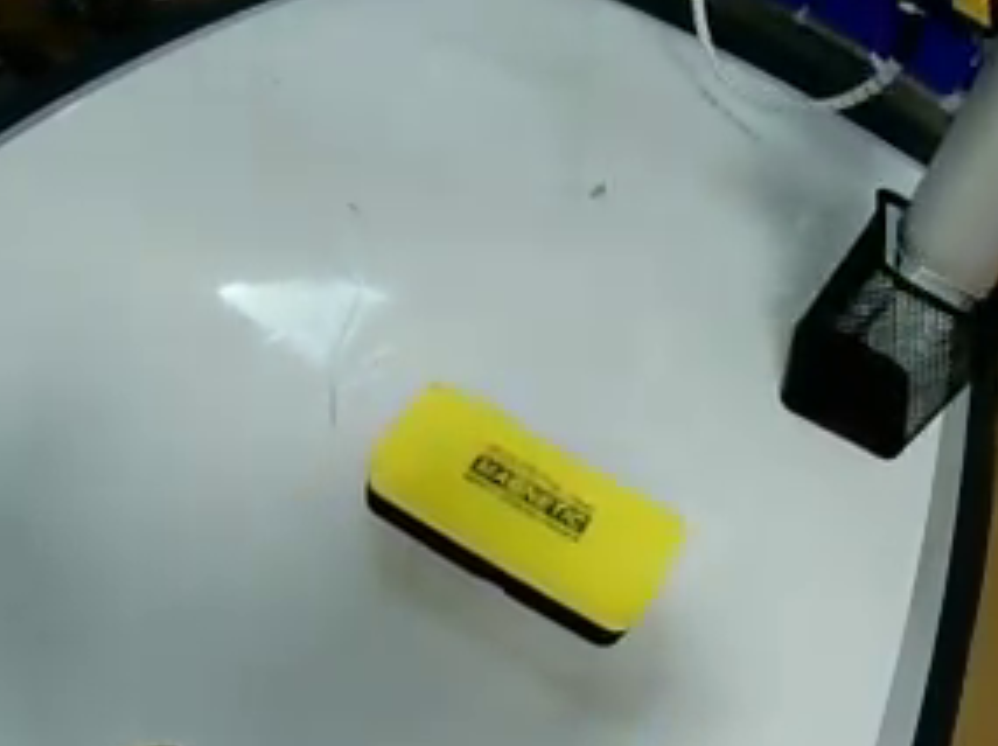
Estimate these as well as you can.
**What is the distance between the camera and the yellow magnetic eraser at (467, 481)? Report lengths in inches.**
around 10.0 inches

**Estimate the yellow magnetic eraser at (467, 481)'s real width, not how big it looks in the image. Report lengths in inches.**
around 2.1 inches

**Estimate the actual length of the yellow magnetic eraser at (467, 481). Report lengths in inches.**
around 4.4 inches

